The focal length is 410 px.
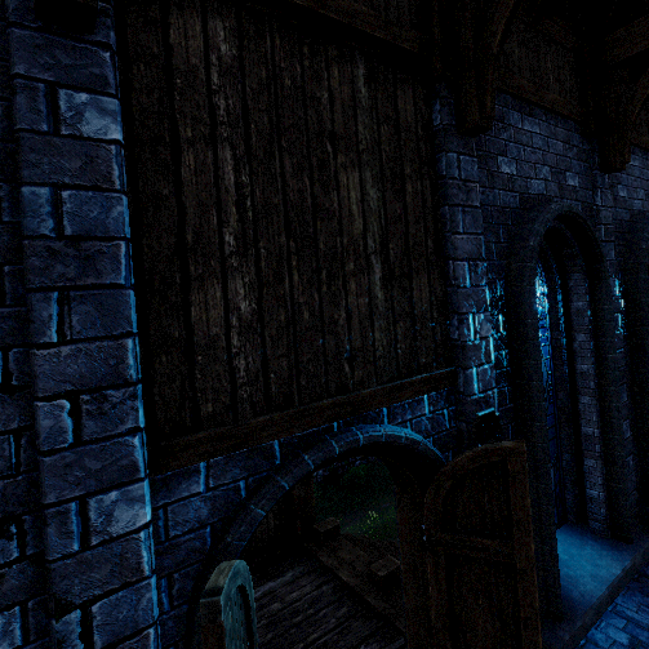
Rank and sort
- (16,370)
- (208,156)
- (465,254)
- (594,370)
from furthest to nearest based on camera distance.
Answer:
(594,370), (465,254), (208,156), (16,370)

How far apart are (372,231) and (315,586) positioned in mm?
5119

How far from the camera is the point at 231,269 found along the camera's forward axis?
2.59 meters

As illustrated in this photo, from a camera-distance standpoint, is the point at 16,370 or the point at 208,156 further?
the point at 208,156

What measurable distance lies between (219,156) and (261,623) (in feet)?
18.0

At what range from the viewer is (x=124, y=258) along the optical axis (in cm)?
215

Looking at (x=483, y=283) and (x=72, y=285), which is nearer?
(x=72, y=285)

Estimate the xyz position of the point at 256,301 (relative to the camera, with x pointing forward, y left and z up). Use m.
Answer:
(2.68, 0.43, 0.17)

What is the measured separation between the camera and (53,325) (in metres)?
2.01

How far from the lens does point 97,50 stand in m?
2.05

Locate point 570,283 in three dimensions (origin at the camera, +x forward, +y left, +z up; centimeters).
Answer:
(499, -315, 54)

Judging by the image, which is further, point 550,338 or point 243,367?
point 550,338

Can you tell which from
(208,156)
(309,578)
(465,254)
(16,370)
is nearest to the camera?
(16,370)

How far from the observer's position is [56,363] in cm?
202

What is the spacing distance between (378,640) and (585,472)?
318 centimetres

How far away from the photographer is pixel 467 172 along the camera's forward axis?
3.62 m

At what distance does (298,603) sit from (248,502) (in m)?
3.92

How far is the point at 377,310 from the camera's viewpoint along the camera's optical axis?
3229 mm

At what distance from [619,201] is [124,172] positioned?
6.48m

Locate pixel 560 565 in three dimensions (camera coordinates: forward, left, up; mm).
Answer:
(4722, -2694, -2705)

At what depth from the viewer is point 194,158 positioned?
2454 mm

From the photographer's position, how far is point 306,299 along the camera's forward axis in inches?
113

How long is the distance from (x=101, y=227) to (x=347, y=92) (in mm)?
2068
